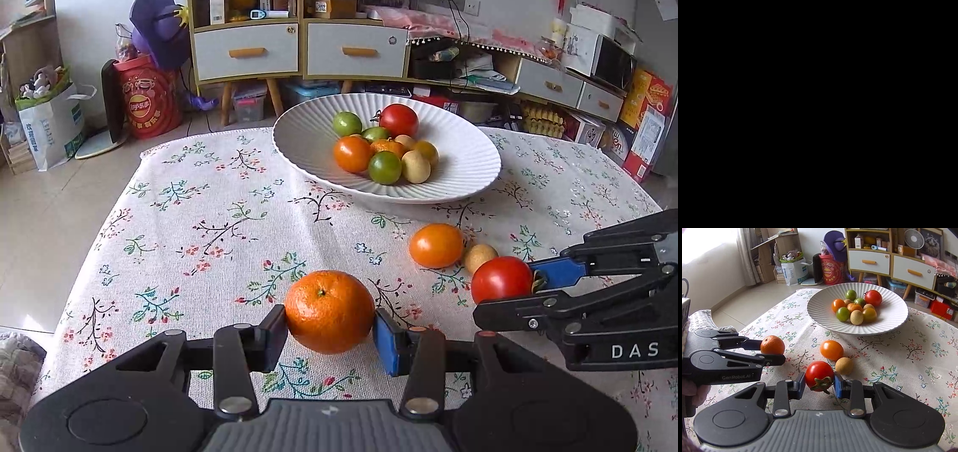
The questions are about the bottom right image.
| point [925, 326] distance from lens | 213 mm |
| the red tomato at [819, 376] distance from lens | 124 mm |
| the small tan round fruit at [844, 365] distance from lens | 164 mm |
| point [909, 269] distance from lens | 660 mm |
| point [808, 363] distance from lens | 204 mm |
